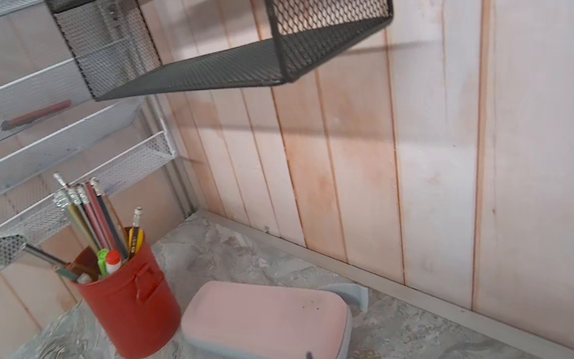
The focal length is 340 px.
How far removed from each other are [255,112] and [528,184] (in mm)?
280

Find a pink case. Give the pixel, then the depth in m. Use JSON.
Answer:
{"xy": [267, 328], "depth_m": 0.324}

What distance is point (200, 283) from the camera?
45.2 cm

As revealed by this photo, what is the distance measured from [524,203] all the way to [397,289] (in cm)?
14.5

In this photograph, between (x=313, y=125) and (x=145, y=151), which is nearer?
(x=313, y=125)

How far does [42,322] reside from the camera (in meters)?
0.495

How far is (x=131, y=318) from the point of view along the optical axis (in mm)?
343

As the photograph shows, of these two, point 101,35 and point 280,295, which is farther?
point 101,35

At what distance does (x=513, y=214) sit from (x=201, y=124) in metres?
0.403

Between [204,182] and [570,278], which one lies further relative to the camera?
[204,182]

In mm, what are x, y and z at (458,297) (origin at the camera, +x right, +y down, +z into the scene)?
(164, 111, 370)

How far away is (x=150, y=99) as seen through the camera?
54.5cm

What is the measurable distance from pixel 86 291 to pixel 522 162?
15.78 inches

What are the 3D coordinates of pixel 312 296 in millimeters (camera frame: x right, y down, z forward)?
(21, 107, 337)

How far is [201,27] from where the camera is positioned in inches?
16.95

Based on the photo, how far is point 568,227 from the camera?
0.287 meters

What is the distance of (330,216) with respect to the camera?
0.439 meters

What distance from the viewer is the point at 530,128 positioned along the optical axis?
0.274 meters
